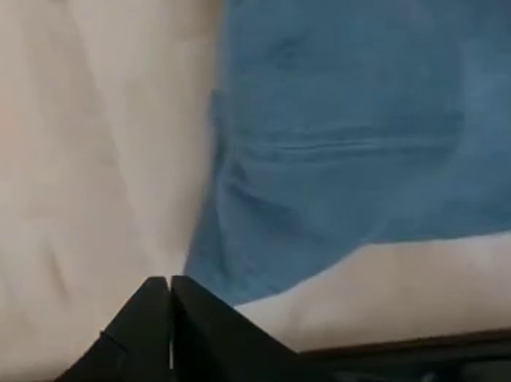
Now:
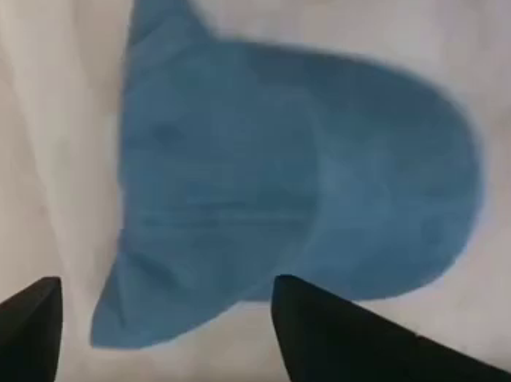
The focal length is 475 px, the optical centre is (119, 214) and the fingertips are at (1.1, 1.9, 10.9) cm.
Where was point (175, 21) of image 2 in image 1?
out of view
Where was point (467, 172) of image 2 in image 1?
out of view
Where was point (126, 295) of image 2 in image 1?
[231, 244]
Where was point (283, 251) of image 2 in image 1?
[418, 183]
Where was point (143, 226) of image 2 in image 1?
[258, 163]
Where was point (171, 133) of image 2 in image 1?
[295, 47]
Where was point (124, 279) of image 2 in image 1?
[228, 226]
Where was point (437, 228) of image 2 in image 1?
out of view
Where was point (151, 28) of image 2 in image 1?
out of view
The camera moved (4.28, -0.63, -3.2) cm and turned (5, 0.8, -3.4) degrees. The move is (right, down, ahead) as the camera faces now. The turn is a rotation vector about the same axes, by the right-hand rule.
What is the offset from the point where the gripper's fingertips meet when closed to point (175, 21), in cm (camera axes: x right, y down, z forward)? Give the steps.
Same point in image 1: out of view, so can't triangulate
Estimated depth ≈ 22.4 cm
Right of the camera = (x - centre x) · depth / focal length = (175 - 119) · 22.4 / 475 = 2.6 cm
Down from the camera = (y - centre y) · depth / focal length = (21 - 214) · 22.4 / 475 = -9.1 cm
From the fingertips = (right, down, depth) - fingertips = (2.6, -9.1, 22.4) - (1.1, 1.9, 10.9) = (1.5, -11.0, 11.5) cm
Would the fingertips close on that exact spot? no
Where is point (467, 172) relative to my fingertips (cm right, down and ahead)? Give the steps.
Same point in image 1: out of view, so can't triangulate
Estimated depth ≈ 22.0 cm
Right of the camera ≈ 16.3 cm
Down from the camera ≈ -2.0 cm
From the fingertips = (right, down, depth) - fingertips = (16.3, -2.0, 22.0) - (1.1, 1.9, 10.9) = (15.2, -3.9, 11.1) cm
Would the fingertips close on that exact spot? no
